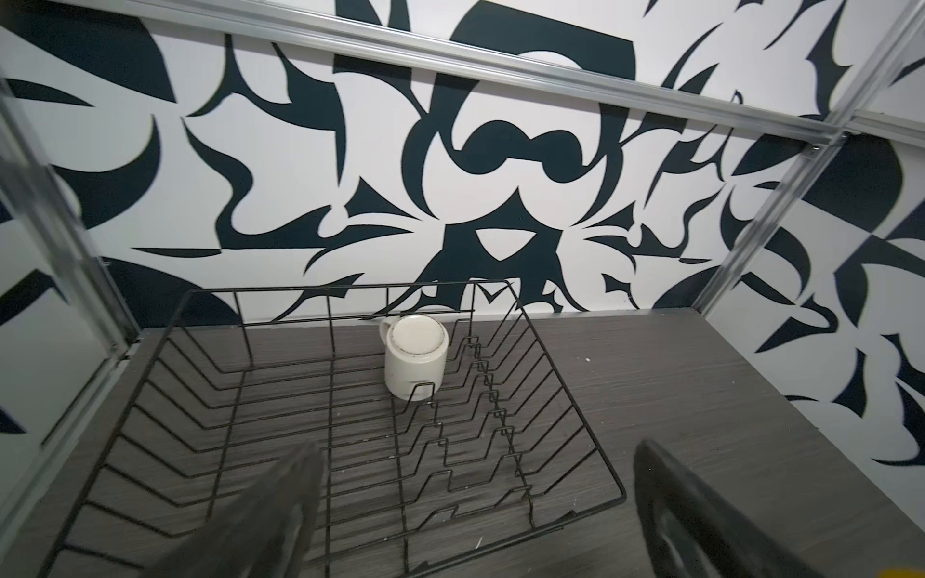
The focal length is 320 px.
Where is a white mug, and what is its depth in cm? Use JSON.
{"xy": [416, 338], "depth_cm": 43.4}
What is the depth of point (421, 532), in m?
0.355
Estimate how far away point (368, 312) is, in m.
0.609
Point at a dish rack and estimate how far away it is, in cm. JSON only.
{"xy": [457, 474], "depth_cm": 41.1}
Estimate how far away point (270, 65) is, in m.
0.377
